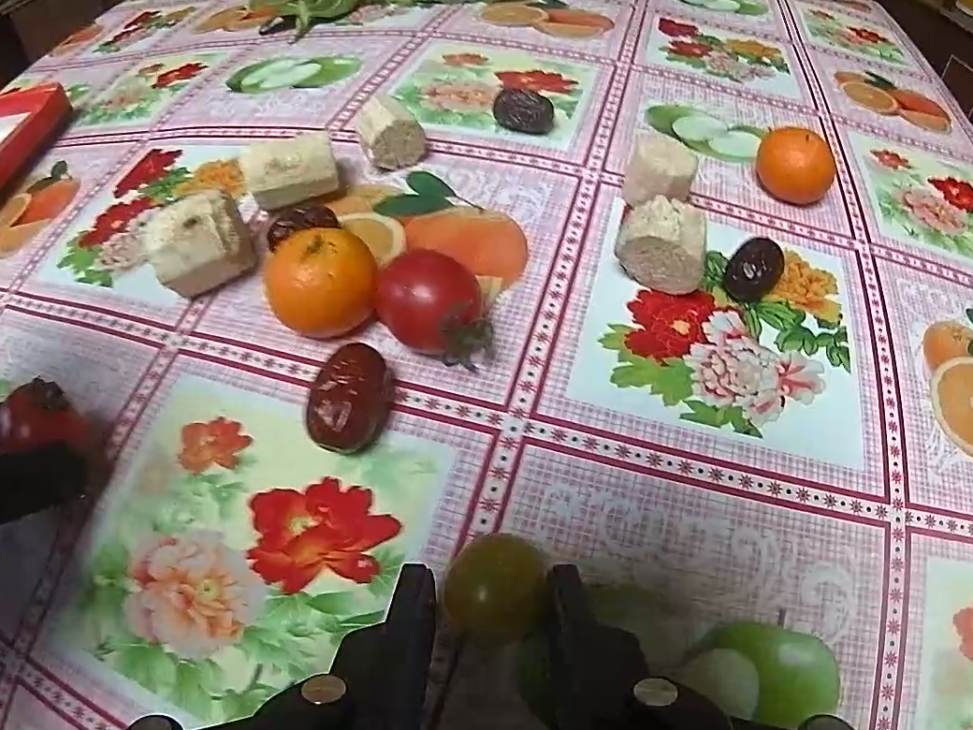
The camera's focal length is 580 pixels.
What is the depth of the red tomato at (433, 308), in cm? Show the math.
Real size ≈ 2.8 cm
Endpoints: (418, 351), (453, 258)
Apparent size = sqrt((453 - 418)^2 + (351 - 258)^2) = 99 px
Distance = focal length * real size / apparent size = 580 * 2.8 / 99 = 16.4 cm
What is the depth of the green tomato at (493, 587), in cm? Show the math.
Real size ≈ 2.5 cm
Endpoints: (486, 642), (502, 533)
Apparent size = sqrt((502 - 486)^2 + (642 - 533)^2) = 110 px
Distance = focal length * real size / apparent size = 580 * 2.5 / 110 = 13.2 cm
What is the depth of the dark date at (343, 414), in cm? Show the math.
Real size ≈ 3.0 cm
Endpoints: (326, 450), (376, 350)
Apparent size = sqrt((376 - 326)^2 + (450 - 350)^2) = 112 px
Distance = focal length * real size / apparent size = 580 * 3.0 / 112 = 15.5 cm
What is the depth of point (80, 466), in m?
0.137
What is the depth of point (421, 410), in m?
0.165
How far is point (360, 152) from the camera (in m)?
0.227
